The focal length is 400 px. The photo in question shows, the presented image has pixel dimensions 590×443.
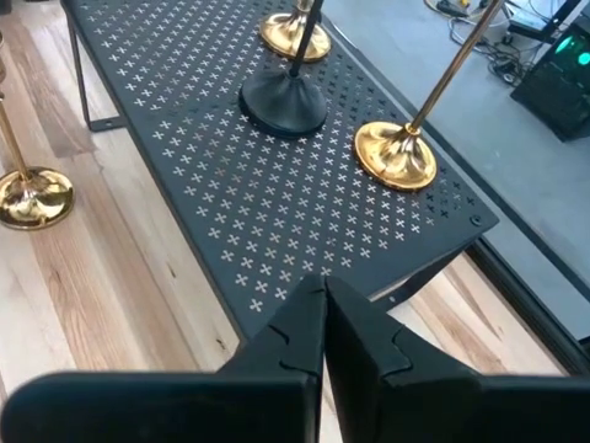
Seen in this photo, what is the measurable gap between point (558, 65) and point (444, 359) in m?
3.124

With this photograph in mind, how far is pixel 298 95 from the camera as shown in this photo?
27.9cm

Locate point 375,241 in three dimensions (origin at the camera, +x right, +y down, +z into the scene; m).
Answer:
(0.049, 0.012, 0.246)

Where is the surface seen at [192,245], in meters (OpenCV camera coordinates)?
(-0.056, 0.013, 0.216)

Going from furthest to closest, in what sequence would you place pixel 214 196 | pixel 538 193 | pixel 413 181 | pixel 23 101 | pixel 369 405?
pixel 538 193 > pixel 23 101 > pixel 413 181 > pixel 214 196 > pixel 369 405

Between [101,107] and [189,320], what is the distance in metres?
0.256

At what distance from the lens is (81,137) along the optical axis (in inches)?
15.48

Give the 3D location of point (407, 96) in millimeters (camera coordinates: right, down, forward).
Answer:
(617, -687, 2217)

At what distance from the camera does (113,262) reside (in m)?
0.331

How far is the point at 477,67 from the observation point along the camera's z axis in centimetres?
271.3

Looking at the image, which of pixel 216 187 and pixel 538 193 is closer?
pixel 216 187

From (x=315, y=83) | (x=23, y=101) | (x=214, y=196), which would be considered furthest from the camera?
(x=23, y=101)

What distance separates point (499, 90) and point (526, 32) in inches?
36.12

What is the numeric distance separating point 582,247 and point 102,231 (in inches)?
86.31

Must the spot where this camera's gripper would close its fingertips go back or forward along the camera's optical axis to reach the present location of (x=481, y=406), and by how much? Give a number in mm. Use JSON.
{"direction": "back", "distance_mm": 74}

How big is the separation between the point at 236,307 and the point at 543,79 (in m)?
3.048

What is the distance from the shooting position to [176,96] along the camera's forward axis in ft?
0.882

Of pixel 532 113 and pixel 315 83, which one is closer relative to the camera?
pixel 315 83

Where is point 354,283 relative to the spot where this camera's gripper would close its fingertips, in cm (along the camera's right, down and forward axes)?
(2.6, 1.5, 11.6)

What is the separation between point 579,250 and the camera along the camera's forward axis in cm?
189.3

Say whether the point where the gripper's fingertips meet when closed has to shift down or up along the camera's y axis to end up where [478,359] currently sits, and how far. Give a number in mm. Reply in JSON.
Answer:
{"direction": "down", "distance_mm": 114}

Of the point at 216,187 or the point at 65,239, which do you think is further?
the point at 65,239

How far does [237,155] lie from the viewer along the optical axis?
0.255 meters

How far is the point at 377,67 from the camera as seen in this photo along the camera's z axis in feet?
7.565

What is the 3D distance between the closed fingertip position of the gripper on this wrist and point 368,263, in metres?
0.131

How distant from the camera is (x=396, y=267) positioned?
24.0 centimetres
